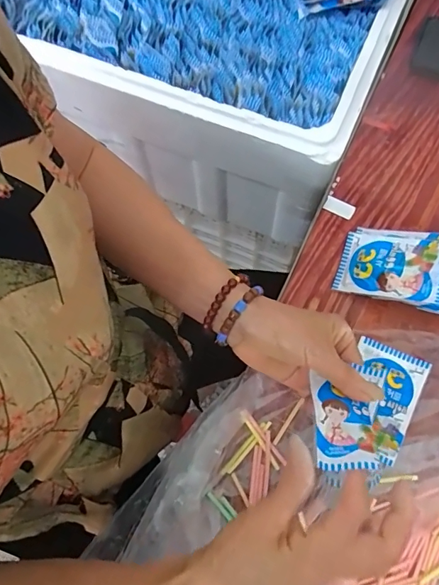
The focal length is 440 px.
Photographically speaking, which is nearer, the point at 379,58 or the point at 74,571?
the point at 74,571

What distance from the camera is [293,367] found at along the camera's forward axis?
37.0cm

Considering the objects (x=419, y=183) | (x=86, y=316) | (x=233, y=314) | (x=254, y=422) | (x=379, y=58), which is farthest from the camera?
(x=379, y=58)

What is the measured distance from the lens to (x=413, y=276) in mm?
418

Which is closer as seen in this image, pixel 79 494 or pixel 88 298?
pixel 88 298

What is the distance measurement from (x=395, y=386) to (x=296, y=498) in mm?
184

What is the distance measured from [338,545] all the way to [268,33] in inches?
23.24

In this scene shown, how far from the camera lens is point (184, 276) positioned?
37.7cm

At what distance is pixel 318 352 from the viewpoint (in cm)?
34.5

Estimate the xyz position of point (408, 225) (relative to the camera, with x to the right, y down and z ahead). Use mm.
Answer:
(205, -70, 476)

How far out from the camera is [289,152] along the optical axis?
19.89 inches

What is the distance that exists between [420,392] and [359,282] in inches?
4.74

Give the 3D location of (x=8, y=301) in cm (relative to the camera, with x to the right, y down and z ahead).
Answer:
(-11.3, 0.5, 23.7)

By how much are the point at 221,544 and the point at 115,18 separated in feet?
2.104

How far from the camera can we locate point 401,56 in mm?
550

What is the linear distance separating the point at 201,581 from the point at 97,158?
13.39 inches

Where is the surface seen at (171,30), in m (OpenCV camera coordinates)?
(-0.063, -0.345, 0.604)

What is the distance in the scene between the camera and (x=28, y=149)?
247mm

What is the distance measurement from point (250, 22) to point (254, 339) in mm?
473

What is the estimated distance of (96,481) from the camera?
0.420 meters

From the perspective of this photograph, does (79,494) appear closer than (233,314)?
No

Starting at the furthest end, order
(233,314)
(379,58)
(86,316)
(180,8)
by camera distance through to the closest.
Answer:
(180,8) → (379,58) → (233,314) → (86,316)

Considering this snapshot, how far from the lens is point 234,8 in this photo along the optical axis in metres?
0.619
